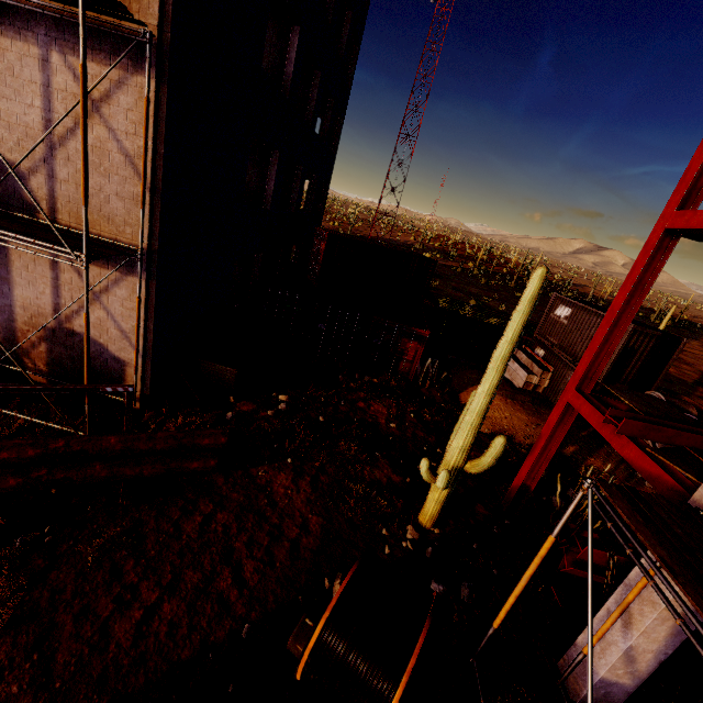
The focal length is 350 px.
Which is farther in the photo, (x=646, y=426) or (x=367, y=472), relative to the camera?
(x=367, y=472)

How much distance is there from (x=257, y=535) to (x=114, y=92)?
9264 mm

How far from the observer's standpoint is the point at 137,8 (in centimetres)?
644

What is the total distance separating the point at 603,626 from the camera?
5.42m

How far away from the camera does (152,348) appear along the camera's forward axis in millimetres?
9023

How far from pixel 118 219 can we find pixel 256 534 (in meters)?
7.43

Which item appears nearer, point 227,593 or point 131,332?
point 227,593

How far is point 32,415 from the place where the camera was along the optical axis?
319 inches

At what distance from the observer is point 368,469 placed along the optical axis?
9.54 metres

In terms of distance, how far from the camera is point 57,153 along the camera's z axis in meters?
7.46

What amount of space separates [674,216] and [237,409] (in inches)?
450

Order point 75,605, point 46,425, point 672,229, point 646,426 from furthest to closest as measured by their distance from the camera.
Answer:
1. point 46,425
2. point 672,229
3. point 646,426
4. point 75,605

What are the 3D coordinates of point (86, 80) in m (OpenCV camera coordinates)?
(-4.07, -4.15, 5.39)

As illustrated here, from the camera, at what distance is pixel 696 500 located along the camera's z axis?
4812mm

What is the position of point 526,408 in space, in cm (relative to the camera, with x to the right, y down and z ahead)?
(776, 251, 1557)

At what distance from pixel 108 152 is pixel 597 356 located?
37.9 ft

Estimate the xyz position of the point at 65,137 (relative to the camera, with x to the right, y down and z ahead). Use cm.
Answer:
(-597, -446, 734)

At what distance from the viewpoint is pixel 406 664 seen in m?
3.97

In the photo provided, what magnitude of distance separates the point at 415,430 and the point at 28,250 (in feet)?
36.3

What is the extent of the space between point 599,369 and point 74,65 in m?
12.7

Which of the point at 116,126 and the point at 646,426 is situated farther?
the point at 116,126

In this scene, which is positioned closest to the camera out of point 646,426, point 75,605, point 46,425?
point 75,605

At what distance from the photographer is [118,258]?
812cm
